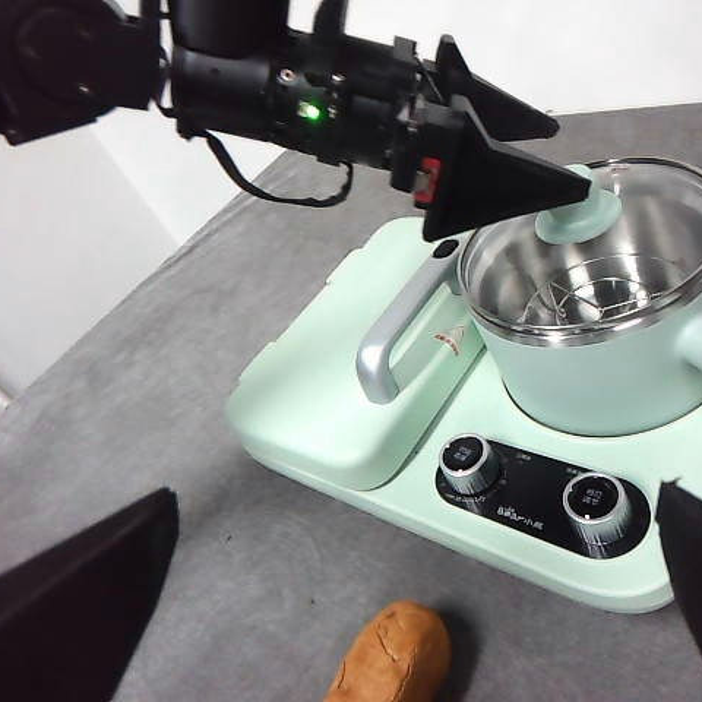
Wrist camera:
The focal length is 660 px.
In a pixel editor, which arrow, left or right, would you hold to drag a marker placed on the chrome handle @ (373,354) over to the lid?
Right.
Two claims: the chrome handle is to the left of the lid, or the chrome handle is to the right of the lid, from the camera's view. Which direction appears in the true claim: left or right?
Left.
